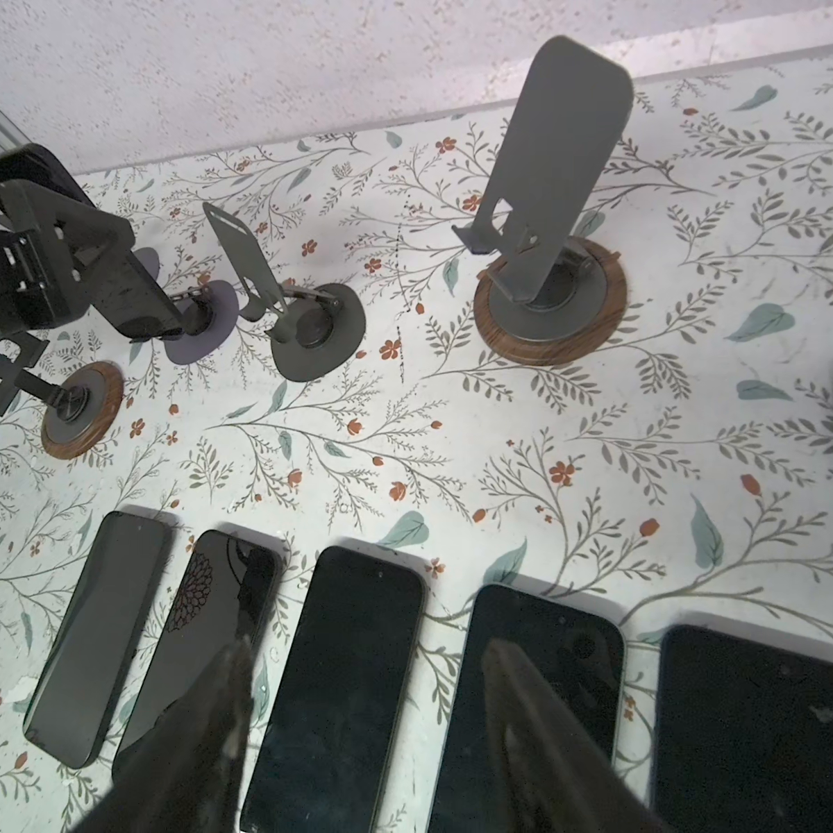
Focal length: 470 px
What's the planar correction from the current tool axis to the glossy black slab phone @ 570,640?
right: 3.8 inches / down: 4.2 inches
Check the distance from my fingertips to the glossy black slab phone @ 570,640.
about 6.6 inches
